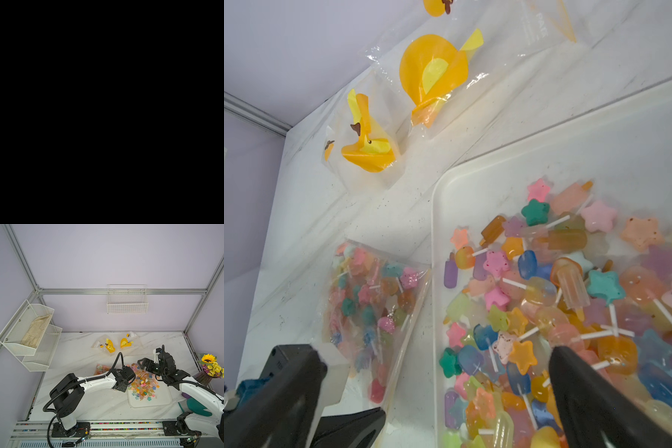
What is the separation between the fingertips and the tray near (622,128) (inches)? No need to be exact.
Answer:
9
